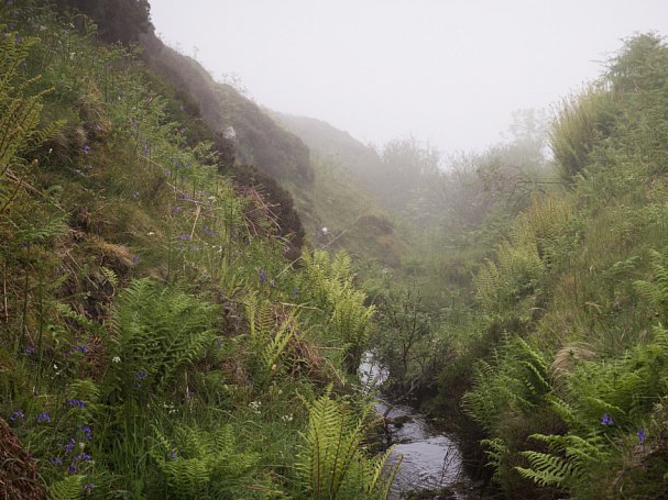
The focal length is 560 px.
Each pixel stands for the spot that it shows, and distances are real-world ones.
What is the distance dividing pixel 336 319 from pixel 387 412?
128 cm

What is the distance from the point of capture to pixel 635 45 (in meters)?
12.5

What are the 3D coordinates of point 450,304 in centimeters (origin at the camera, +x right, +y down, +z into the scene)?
(211, 99, 985)

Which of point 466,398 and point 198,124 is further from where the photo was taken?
point 198,124

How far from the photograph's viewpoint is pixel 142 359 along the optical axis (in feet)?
12.2

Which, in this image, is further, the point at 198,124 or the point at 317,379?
the point at 198,124

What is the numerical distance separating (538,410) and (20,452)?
3.37 m

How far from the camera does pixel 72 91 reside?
237 inches

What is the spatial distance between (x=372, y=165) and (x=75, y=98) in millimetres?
22733

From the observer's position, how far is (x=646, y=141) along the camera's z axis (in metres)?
8.62

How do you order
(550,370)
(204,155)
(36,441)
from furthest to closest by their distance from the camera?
(204,155)
(550,370)
(36,441)

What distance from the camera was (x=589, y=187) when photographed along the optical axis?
8.88 metres

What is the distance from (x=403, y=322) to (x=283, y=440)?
4.39m

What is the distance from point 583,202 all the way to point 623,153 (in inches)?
41.3

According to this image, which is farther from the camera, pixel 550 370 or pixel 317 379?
pixel 317 379

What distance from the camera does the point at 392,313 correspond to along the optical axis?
8376 millimetres

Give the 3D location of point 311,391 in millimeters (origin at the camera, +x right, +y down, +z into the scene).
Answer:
(-170, 1201, 4723)

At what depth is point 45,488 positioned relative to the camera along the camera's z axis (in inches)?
102

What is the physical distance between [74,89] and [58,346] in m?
3.43

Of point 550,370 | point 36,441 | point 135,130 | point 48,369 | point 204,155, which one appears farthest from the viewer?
point 204,155

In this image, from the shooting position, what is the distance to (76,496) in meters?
2.56

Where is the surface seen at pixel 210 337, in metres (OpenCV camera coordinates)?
(-0.83, 0.62, 4.01)

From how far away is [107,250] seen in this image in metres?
4.66
